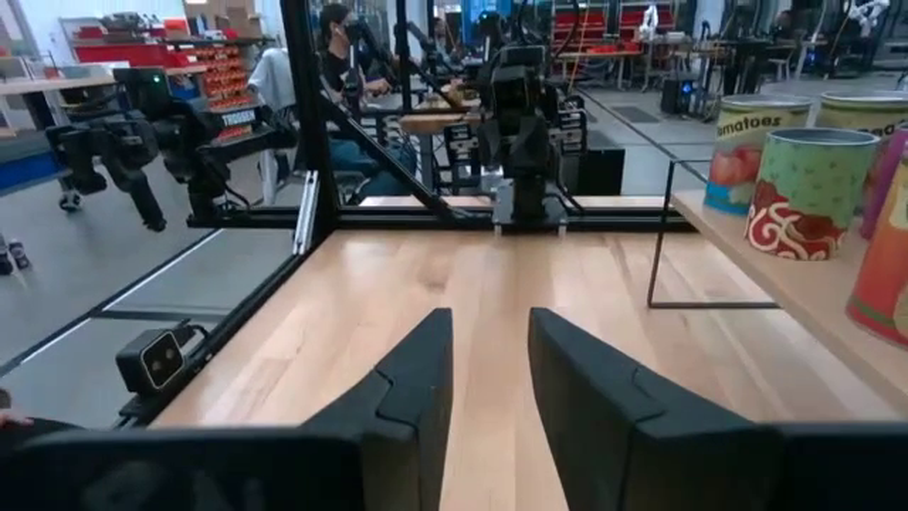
I need to know whether the can at pixel (x=755, y=114) is less than 8 in from the hand's fingertips. Answer yes or no.
=> No
